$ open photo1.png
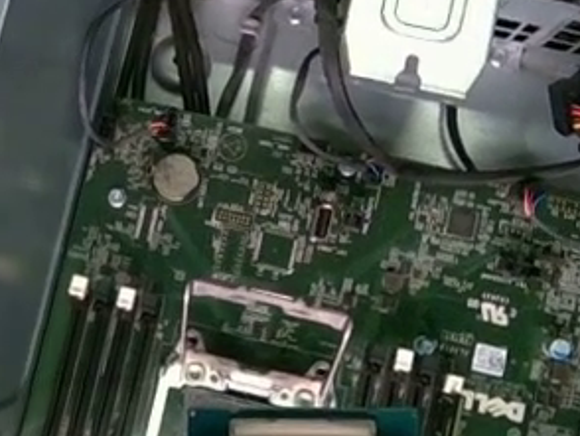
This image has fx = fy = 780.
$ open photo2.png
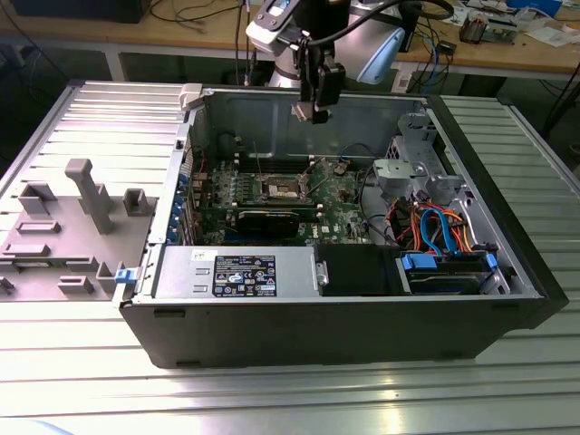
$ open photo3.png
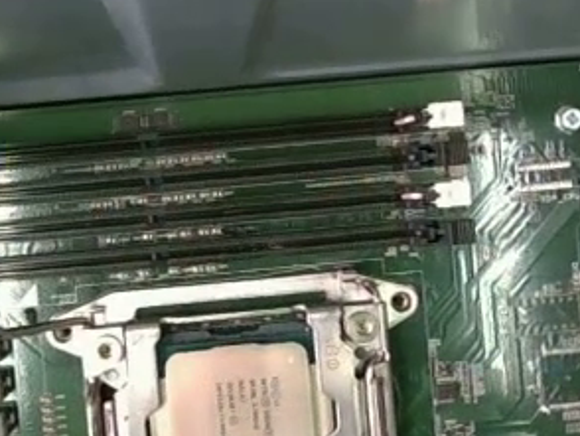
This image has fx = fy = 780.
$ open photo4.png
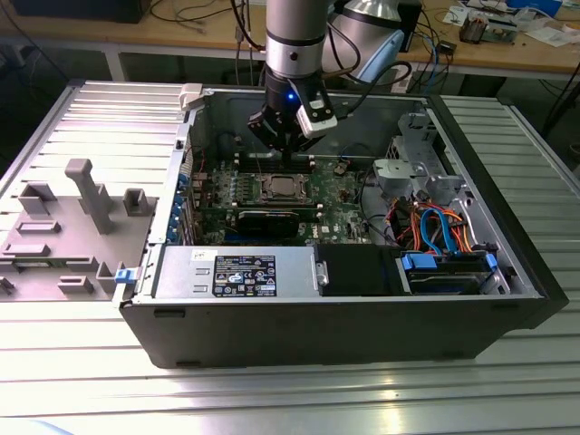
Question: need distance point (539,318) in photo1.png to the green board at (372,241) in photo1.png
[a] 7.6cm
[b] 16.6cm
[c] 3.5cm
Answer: [a]

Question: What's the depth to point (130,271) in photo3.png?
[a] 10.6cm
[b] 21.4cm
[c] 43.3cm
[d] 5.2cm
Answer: [b]

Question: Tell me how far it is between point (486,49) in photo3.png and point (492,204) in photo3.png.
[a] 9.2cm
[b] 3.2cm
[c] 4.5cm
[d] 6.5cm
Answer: [c]

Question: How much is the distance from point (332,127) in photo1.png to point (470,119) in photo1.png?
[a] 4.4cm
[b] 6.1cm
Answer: [b]

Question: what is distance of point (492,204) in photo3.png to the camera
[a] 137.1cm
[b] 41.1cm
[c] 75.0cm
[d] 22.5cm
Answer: [d]

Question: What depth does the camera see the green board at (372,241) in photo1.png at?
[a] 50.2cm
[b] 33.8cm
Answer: [b]

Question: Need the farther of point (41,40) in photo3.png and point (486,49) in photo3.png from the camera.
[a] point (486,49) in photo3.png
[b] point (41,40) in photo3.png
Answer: [a]

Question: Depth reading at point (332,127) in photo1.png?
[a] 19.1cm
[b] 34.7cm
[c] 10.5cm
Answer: [b]

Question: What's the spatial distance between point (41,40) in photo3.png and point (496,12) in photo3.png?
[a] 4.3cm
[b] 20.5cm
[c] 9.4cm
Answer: [c]

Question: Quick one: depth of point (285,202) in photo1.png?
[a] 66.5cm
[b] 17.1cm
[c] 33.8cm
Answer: [c]

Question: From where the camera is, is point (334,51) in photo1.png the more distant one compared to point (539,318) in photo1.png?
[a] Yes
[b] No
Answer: [b]

